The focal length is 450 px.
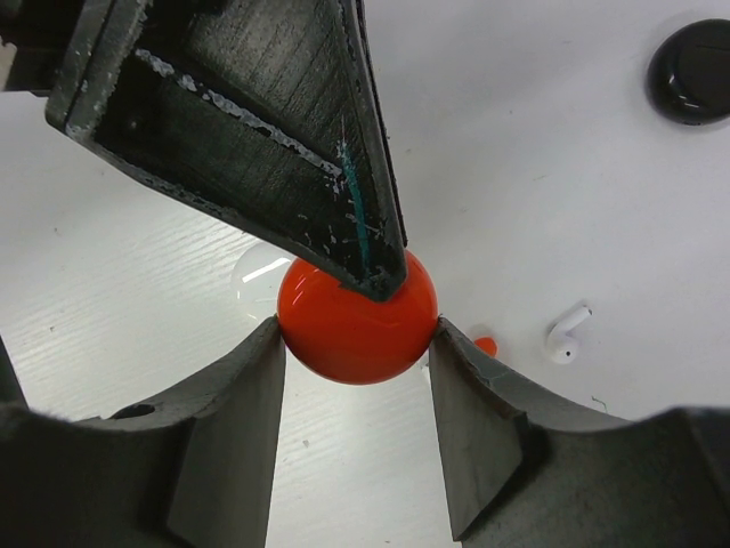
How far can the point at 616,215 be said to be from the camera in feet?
0.76

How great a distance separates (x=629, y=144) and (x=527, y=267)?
83 millimetres

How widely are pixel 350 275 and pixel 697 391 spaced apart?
0.21 meters

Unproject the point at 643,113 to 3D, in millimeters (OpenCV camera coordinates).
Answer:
(146, -84, 230)

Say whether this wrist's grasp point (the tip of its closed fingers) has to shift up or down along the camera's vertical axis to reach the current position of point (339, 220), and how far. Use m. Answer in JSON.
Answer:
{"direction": "up", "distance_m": 0.030}

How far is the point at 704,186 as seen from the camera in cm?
22.7

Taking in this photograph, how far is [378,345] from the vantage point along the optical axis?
13.2 cm

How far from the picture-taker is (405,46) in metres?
0.24

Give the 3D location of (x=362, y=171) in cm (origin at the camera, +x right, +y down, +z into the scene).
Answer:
(-0.1, -2.4, 10.2)

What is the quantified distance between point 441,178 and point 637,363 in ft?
0.46

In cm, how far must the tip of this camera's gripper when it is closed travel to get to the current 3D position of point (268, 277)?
11.3

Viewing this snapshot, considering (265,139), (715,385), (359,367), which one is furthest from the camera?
(715,385)

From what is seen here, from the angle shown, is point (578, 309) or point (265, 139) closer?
point (265, 139)

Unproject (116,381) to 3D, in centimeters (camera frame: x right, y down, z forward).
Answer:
(-14.5, 6.2, 25.9)

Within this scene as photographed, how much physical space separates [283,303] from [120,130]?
0.203 feet

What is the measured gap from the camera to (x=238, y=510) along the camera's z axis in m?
0.09

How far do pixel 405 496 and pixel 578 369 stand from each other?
11.5cm

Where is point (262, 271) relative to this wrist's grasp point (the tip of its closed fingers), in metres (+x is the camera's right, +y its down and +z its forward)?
(-0.055, -0.019, 0.099)

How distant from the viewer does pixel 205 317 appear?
25.3 cm

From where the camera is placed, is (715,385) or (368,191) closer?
(368,191)

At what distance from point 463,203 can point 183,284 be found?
0.16 meters

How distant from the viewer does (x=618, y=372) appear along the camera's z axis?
0.23 meters

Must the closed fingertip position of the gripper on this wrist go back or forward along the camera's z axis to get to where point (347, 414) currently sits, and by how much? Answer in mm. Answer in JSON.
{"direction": "forward", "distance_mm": 95}

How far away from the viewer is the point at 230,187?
10.4cm

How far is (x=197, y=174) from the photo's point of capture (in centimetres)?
10.1

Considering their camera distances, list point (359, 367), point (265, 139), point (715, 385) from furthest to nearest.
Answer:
point (715, 385) > point (359, 367) > point (265, 139)

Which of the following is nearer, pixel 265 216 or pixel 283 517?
pixel 265 216
